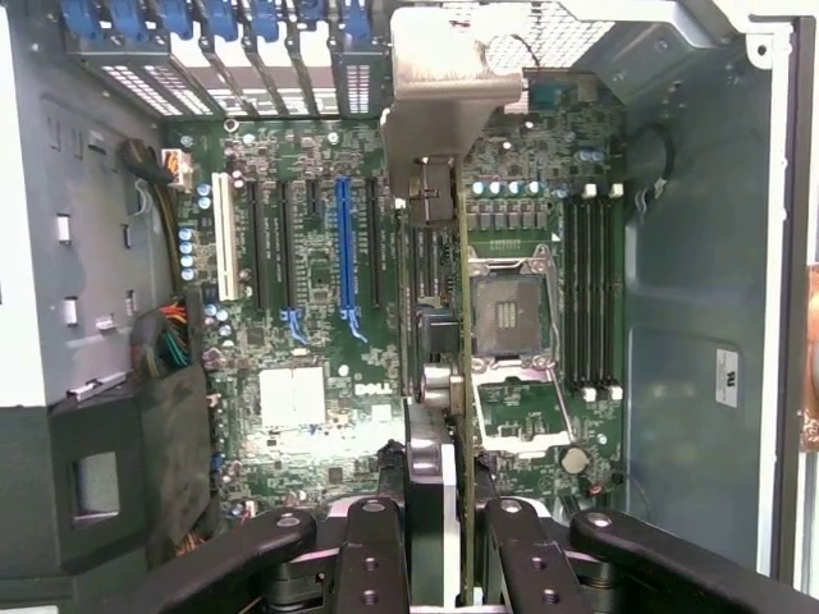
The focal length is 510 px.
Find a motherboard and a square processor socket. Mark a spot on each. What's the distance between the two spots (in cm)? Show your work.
Motherboard: at (316, 275), depth ≈ 35.8 cm
Square processor socket: at (509, 306), depth ≈ 37.0 cm
Offset in the image plane ≈ 14.1 cm
Depth offset = 37.0 − 35.8 = 1.2 cm
Distance = √(offset in the image plane² + depth offset²) = √(14.1² + 1.2²) = 14.2 cm
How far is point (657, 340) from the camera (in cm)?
34.0
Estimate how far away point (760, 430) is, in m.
0.24
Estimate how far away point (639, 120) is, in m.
0.34
